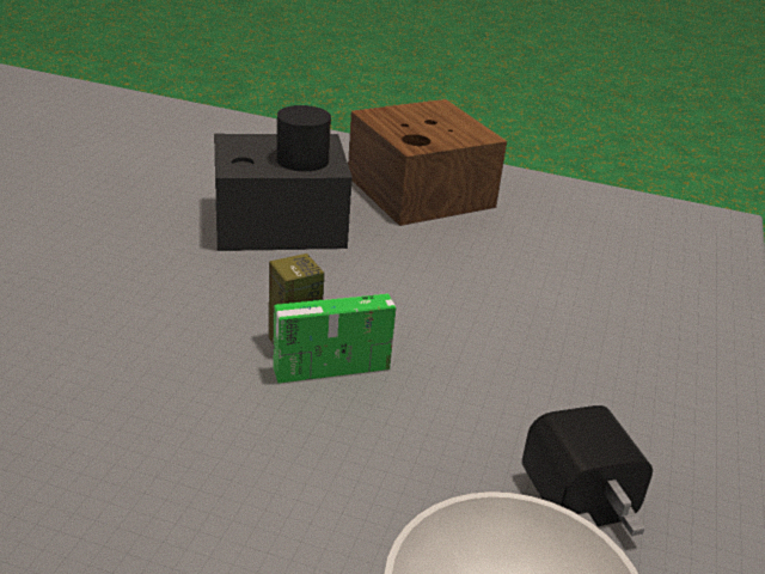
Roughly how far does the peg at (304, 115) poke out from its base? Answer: Around 1.3 inches.
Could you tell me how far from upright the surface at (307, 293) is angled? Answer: Around 0 deg.
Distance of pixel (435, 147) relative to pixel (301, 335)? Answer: Around 8.8 inches.
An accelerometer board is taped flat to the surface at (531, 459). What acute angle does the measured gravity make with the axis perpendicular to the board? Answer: Around 90 deg.
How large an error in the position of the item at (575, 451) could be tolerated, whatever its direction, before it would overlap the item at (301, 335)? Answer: Around 4.0 inches.
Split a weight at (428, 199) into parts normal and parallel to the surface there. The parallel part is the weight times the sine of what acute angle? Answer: Around 90 deg.
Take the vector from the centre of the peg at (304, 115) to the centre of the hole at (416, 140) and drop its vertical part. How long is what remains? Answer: Around 3.7 inches.
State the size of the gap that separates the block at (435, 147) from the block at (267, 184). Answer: Around 1.1 inches.
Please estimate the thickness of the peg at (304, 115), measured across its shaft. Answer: Around 1.4 inches.
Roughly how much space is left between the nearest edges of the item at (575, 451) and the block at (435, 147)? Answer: Around 10.2 inches.
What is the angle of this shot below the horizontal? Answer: Around 32 deg.
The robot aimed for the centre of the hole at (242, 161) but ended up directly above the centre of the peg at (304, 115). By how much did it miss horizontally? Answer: Around 1.6 inches.
